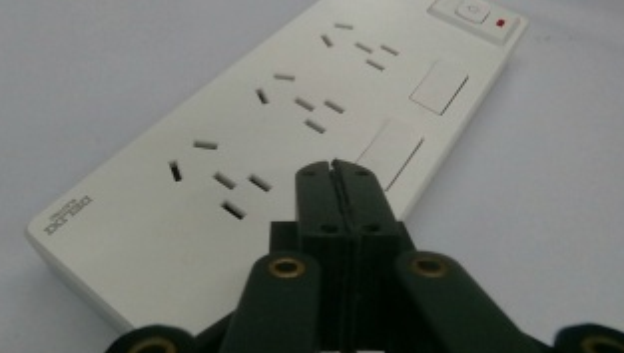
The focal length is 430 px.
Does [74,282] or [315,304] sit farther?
[74,282]

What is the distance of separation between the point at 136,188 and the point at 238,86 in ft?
0.182

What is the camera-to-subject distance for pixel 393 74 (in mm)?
176

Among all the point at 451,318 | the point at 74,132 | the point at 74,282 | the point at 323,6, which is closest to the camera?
the point at 451,318

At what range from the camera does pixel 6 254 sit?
13.6 centimetres

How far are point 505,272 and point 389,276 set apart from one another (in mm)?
101

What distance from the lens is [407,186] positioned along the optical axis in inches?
5.69

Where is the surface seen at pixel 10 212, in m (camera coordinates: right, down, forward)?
(-0.106, 0.013, 0.145)

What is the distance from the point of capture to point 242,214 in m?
0.130

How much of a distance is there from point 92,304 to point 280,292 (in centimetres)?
8.0

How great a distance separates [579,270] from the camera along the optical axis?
6.44 inches

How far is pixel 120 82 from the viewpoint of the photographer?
0.187 metres

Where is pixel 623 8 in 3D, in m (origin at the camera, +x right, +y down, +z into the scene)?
(0.194, -0.105, 0.279)

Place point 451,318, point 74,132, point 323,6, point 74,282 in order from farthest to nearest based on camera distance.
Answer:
point 323,6
point 74,132
point 74,282
point 451,318

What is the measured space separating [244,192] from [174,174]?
0.023 metres

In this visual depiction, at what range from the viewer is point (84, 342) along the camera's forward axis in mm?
125

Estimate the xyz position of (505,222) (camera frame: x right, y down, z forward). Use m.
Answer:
(0.074, 0.018, 0.171)

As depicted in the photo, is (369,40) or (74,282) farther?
(369,40)

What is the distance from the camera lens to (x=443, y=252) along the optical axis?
16.0 centimetres

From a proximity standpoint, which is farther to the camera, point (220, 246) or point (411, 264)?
point (220, 246)

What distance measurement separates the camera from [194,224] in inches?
4.96

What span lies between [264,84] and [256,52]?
0.019 metres
